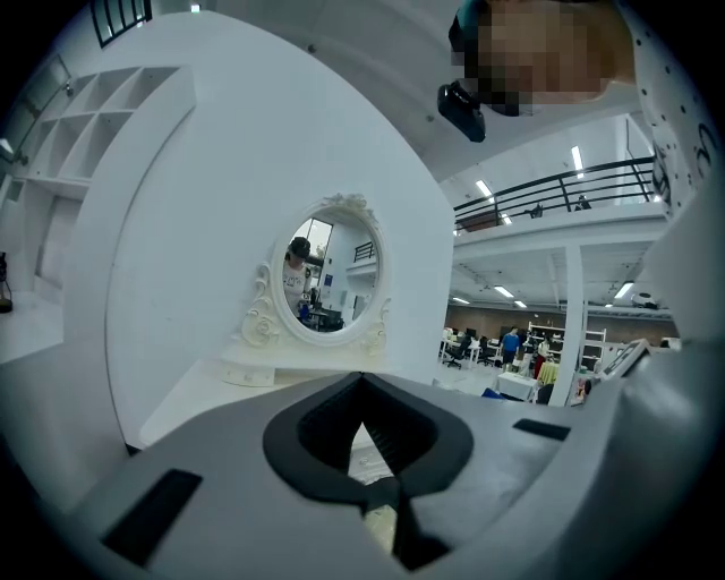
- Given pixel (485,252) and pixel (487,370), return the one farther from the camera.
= pixel (487,370)
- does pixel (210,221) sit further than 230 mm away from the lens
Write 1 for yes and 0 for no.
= 1
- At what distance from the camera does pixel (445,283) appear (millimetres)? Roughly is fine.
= 1185
